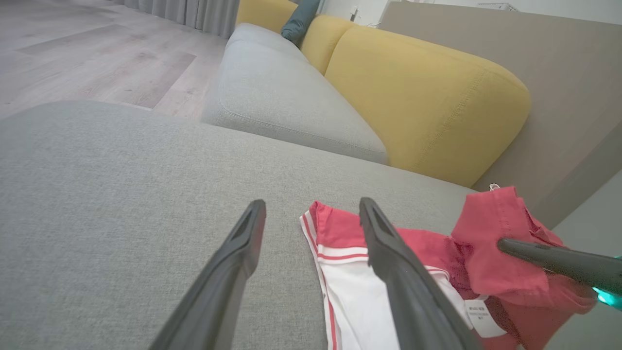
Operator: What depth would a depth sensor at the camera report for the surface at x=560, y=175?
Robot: 25.1 inches
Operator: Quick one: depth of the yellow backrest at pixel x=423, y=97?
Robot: 29.0 inches
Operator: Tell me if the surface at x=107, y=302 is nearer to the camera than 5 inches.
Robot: no
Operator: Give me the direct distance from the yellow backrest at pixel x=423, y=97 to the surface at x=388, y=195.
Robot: 19.5 inches
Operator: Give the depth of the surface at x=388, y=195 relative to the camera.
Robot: 15.9 inches
